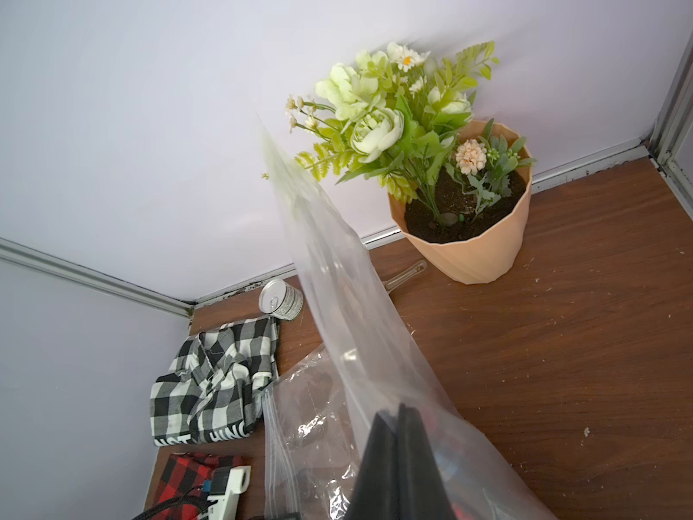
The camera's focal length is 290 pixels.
Q1. Is the camera more than 20 cm away from the spot at pixel (x=673, y=347)? Yes or no?
A1. yes

Q2. Tell me the distance from the viewpoint to the spot at pixel (x=672, y=502).
A2. 27.9 cm

Q3. Could you estimate how much farther the spot at pixel (x=239, y=270) is from the camera than the spot at pixel (x=173, y=224)?
A3. 14.2 cm

Q4. Estimate the camera's range to the spot at pixel (x=530, y=382).
A4. 40.0 cm

Q5. Is the camera more than 90 cm away from the spot at pixel (x=629, y=173)? Yes or no?
A5. no

